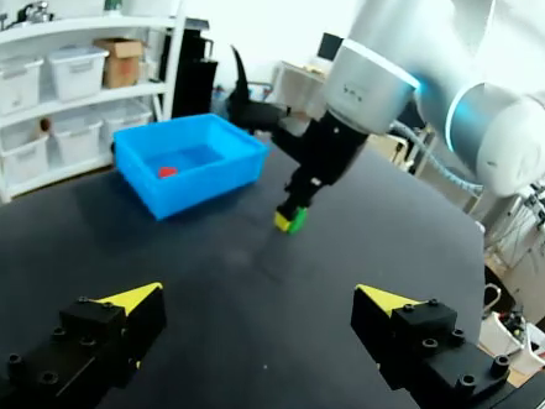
Prompt: How far off is point (315, 215) from whoever took this picture?
Response: About 18.4 inches from the camera.

Prompt: How far does point (239, 59) sit from point (121, 216)?
Response: I'd say 57.5 inches.

Prompt: Nearer to camera: point (100, 36), or point (100, 71)?
Response: Point (100, 71) is the nearer one.

Prompt: Measure how far point (315, 215) and point (100, 71) are from each other.
Response: ~48.9 inches

Prompt: how far point (166, 53) from point (100, 36)
Response: Close to 20.2 inches.

Prompt: nearer the camera? point (115, 35) or point (121, 216)
Response: Point (121, 216), it seems.

Prompt: Find the distance between point (239, 59) and the camera.
Response: Roughly 57.4 inches from the viewpoint.

Prompt: Compute the depth of point (166, 53) in camera coordinates.
Response: 60.0 inches or so.

